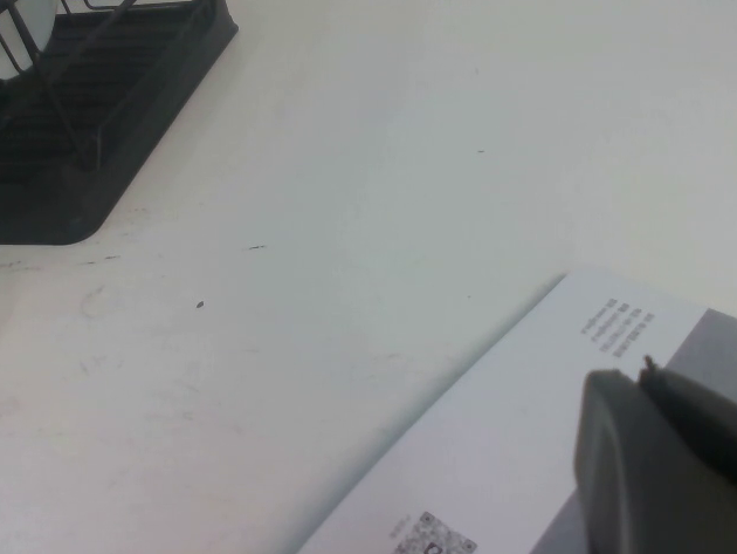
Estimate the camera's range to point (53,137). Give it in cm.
Approx. 42.6 centimetres
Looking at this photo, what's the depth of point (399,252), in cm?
Approx. 35.9 centimetres
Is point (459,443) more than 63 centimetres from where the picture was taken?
Nope
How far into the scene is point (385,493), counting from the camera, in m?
Approx. 0.236 metres
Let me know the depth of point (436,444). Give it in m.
Approx. 0.253 metres
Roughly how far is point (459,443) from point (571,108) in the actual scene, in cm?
Approx. 27.2 centimetres
